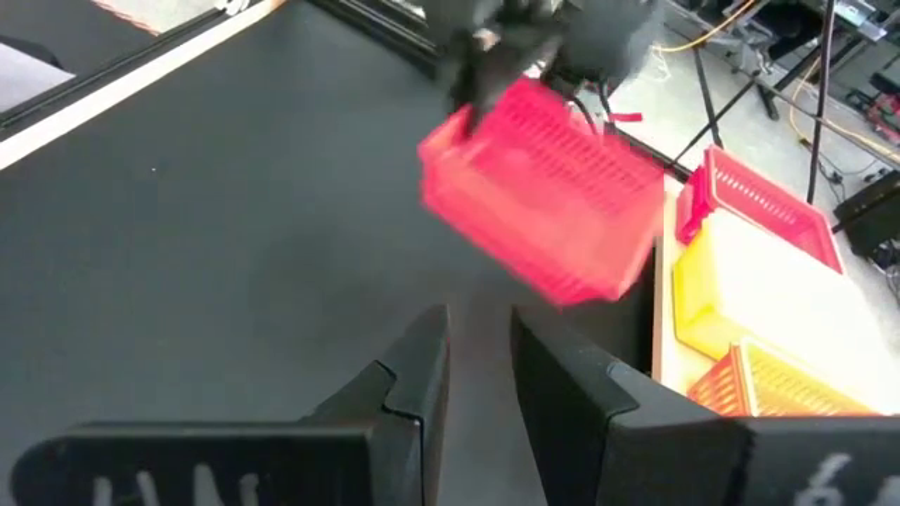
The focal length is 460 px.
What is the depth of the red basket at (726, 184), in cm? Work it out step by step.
Actual span ≈ 14.7 cm
Opposite edges: (682, 191), (826, 219)
Span in the image = √((826 − 682)² + (219 − 191)²) = 147 px
Distance = focal length × actual span ÷ span in the image = 460 × 14.7 ÷ 147 = 46.0 cm
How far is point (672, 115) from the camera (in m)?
2.813
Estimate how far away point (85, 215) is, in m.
0.302
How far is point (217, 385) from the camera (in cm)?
27.2
